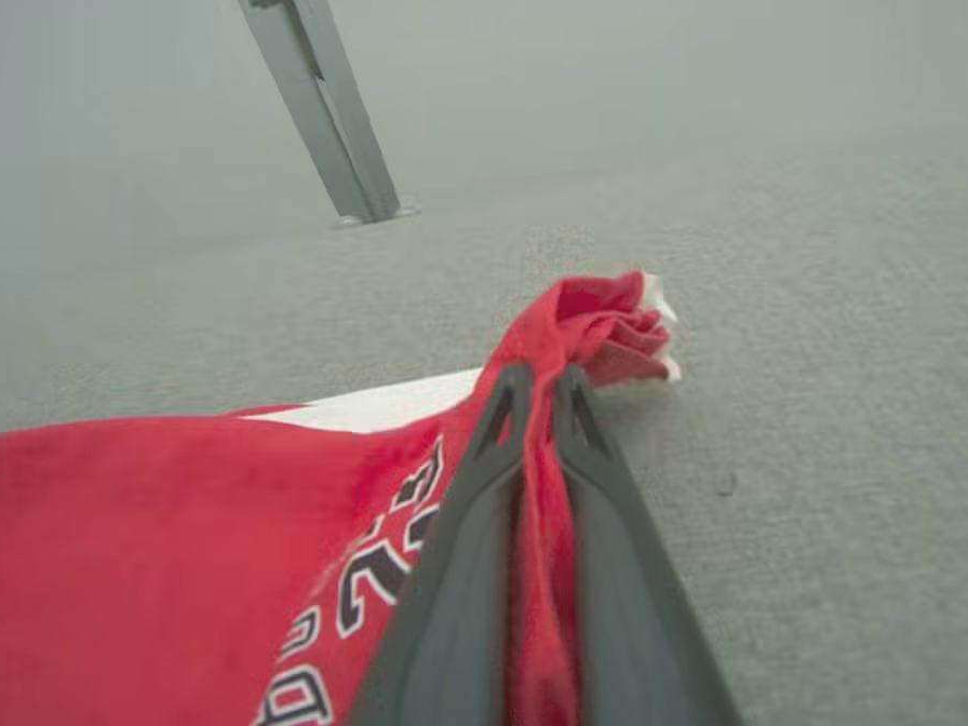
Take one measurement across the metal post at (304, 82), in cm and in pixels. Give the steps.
True size ~ 8.1 cm
Endpoints: (280, 93), (349, 63)
Size in the image = sqrt((349 - 280)**2 + (93 - 63)**2) = 75 px
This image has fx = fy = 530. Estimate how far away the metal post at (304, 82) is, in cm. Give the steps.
Depth = focal length * true size / size in the image = 530 * 8.1 / 75 = 57.2 cm
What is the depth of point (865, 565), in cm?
13.5
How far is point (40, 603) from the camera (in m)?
0.146
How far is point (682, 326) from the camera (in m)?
0.209
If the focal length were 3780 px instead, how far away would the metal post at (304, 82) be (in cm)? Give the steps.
Depth = focal length * true size / size in the image = 3780 * 8.1 / 75 = 408.2 cm
